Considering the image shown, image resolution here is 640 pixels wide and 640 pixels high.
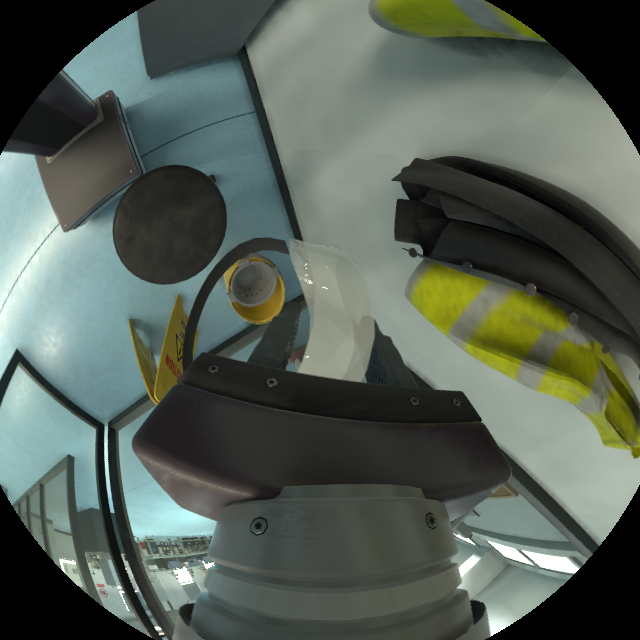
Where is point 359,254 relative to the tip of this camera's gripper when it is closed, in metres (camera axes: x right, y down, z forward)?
(0.145, -0.256, 0.623)

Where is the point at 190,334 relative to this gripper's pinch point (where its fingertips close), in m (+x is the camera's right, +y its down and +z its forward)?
(-0.135, 0.013, 0.000)

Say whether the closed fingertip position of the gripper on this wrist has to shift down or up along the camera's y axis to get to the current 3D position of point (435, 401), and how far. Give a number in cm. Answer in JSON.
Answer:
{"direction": "down", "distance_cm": 2.9}

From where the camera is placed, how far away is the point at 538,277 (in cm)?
18.0

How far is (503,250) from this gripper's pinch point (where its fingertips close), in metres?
0.26

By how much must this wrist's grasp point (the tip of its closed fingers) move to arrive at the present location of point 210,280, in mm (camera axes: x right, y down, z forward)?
(-118, -41, 11)

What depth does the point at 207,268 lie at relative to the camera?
103.7 cm

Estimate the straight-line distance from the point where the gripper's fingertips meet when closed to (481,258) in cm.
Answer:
24.8

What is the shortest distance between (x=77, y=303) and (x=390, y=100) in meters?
1.54

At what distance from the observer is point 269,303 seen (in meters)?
1.19

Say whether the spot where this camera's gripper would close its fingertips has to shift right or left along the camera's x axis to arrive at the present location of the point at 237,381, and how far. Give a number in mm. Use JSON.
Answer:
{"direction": "left", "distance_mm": 35}

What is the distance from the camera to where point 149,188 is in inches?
13.14

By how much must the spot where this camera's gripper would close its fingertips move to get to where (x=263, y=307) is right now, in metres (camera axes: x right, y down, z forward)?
(-0.327, -0.072, 1.009)

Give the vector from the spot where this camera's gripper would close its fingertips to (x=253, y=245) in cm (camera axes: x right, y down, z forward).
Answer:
(-7.2, -7.3, 0.8)

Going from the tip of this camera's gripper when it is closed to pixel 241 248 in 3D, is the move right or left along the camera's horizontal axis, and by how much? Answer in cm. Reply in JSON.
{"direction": "left", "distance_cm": 8.4}

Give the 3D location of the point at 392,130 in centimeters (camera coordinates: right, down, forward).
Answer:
(17.4, -45.4, 35.9)

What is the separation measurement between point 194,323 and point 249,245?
94mm

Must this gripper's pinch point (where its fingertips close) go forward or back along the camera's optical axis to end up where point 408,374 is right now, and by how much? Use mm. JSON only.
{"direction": "back", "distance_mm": 81}

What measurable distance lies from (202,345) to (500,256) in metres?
1.46

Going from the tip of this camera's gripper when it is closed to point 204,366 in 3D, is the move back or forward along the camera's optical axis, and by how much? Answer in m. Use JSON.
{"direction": "back", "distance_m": 0.120}
